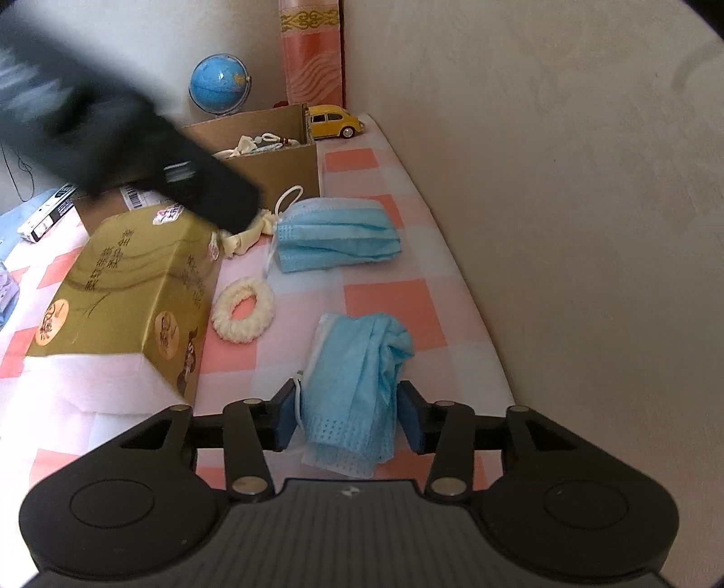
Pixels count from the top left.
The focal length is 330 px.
| depth to point (317, 102) | 30.1 inches |
| point (309, 82) depth | 28.2 inches |
| point (178, 391) range from camera | 6.0 inches |
| deeper object, point (113, 220) vs point (352, 341) | point (113, 220) |
| point (188, 370) depth estimate | 6.6 inches |
